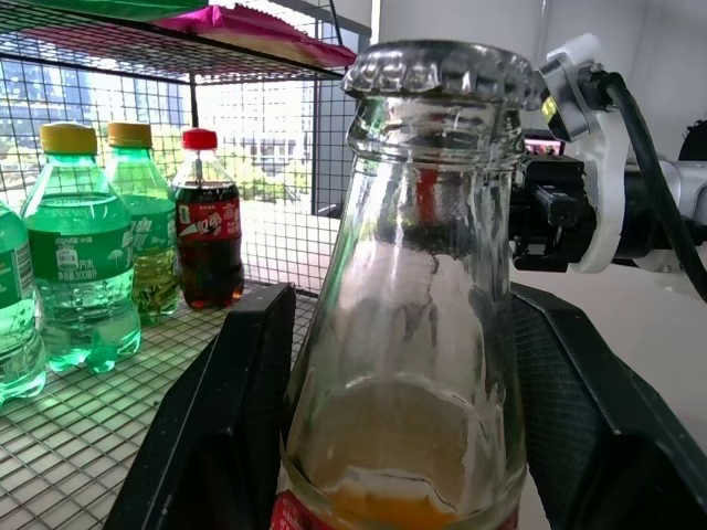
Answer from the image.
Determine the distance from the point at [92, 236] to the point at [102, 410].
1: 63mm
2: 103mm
2
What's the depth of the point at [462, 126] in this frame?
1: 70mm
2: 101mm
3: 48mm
1
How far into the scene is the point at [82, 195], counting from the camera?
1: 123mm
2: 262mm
2
